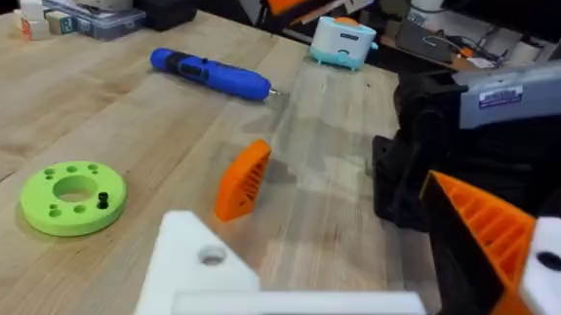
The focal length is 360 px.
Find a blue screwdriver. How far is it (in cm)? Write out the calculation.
Pixel: (230, 79)
Opposite edges: (210, 87), (217, 62)
Apparent size = sqrt((217 - 210)^2 + (87 - 62)^2) = 26 px
Actual size: about 4.1 cm
Depth = focal length * actual size / apparent size = 360 * 4.1 / 26 = 56.8 cm
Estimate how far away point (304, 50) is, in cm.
88.7
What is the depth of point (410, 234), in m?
0.43
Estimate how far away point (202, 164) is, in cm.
43.8
